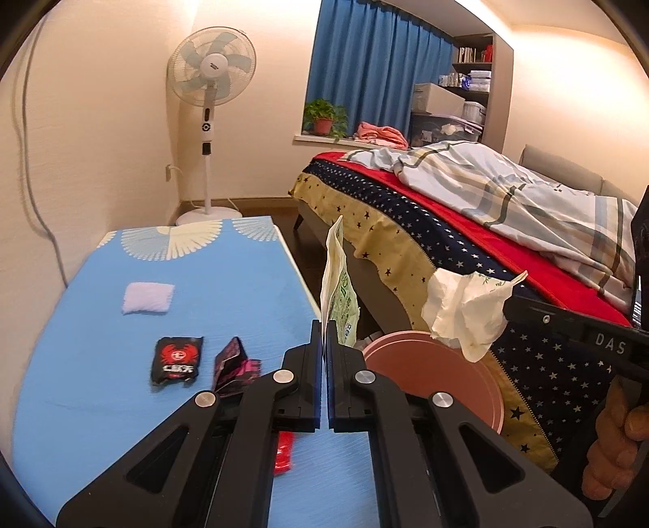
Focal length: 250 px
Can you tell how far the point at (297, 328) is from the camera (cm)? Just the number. 32.2
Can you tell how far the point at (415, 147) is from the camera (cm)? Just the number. 227.8
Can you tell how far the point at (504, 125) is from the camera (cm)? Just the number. 182.6
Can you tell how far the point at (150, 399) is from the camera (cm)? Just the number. 19.4
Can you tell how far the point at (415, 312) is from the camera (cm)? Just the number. 48.6
